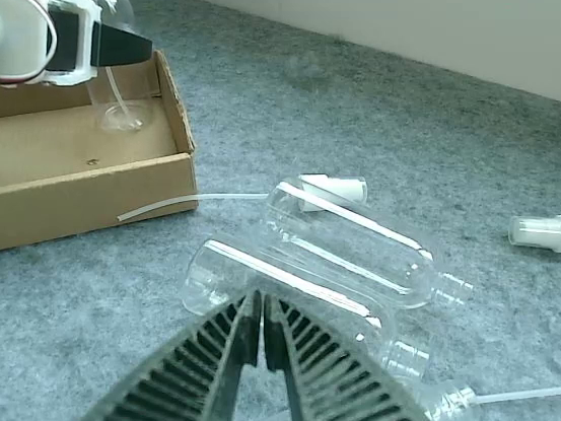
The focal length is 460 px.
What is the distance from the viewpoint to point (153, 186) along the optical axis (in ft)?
0.839

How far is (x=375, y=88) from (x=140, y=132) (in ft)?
0.658

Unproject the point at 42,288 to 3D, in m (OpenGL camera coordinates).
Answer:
(-0.122, -0.040, -0.239)

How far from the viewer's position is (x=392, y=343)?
21.8cm

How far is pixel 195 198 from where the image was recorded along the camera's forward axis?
27.0 centimetres

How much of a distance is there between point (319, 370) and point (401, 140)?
10.76 inches

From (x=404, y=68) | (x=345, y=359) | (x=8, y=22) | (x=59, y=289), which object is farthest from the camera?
(x=404, y=68)

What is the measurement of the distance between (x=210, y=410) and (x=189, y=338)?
20mm

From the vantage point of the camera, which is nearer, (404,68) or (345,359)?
(345,359)

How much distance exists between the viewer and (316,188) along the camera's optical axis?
27.1 centimetres

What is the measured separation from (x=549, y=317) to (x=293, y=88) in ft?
0.858

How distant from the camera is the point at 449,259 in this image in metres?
0.257

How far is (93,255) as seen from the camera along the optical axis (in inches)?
10.06

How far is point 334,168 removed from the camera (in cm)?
31.6

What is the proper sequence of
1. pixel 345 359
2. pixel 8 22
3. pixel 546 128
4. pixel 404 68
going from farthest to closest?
pixel 404 68 → pixel 546 128 → pixel 8 22 → pixel 345 359

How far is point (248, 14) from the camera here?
0.507m

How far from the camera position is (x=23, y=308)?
229 mm

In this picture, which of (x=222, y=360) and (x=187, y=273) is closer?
(x=222, y=360)

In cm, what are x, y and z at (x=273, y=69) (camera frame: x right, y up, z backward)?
(-0.6, 12.9, -41.9)

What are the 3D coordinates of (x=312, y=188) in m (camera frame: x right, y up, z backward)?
(0.019, 0.013, -0.271)

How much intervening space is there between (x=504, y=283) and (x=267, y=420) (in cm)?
14.7

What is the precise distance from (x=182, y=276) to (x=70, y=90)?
19.6cm

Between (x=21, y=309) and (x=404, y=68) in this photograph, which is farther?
(x=404, y=68)
